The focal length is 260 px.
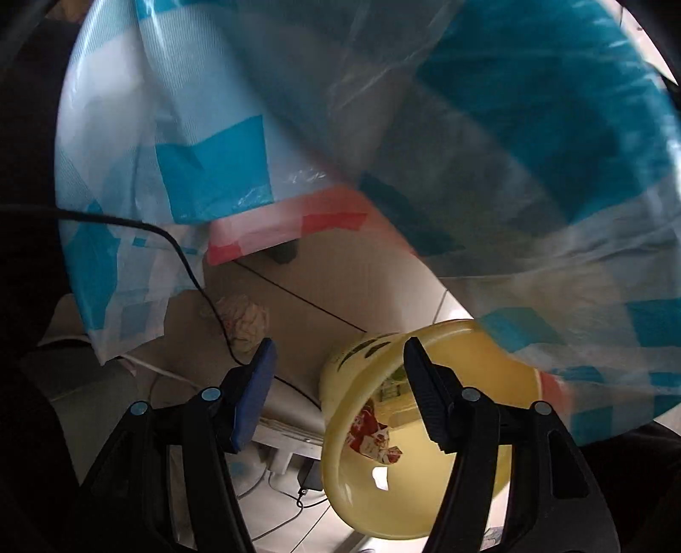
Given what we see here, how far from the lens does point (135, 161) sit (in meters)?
0.068

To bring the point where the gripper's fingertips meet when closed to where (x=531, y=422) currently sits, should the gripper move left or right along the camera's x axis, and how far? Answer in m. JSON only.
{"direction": "right", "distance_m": 0.063}

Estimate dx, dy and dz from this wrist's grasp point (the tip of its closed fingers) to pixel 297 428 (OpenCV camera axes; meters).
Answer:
(-0.056, 0.170, 0.179)

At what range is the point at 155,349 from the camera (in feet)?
0.959

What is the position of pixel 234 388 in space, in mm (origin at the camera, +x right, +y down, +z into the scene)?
(-37, 39, 81)

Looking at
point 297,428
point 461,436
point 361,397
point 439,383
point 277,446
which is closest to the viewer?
point 461,436

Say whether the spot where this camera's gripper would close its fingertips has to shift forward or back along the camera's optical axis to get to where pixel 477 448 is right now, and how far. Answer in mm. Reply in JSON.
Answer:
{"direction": "back", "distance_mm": 81}

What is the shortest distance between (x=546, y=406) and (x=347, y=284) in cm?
31.5

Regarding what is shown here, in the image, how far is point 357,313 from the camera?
0.367 metres

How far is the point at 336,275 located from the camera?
367 mm

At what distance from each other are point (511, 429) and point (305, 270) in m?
0.320

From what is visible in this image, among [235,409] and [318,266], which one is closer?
[235,409]

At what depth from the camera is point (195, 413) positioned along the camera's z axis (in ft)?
0.204

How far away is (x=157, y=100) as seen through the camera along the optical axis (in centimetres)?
5.8

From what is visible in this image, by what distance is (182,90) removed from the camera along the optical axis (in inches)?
2.44

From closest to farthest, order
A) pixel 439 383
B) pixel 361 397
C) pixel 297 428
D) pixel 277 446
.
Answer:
pixel 439 383, pixel 361 397, pixel 277 446, pixel 297 428

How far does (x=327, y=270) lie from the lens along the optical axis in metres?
0.365

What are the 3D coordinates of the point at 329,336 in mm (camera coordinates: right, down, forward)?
(-13, 83, 354)

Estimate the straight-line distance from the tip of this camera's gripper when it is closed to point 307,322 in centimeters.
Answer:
22.7

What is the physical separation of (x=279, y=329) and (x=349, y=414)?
0.229 meters

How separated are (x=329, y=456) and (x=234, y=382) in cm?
8.4

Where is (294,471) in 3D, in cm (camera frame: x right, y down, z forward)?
(-6.5, 28.7, 30.3)

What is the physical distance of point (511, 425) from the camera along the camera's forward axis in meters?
0.063

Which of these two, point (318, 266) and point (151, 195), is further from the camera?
point (318, 266)

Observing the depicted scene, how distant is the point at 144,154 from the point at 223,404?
94mm

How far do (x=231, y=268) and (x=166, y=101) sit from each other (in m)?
0.292

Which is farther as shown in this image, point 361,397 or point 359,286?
point 359,286
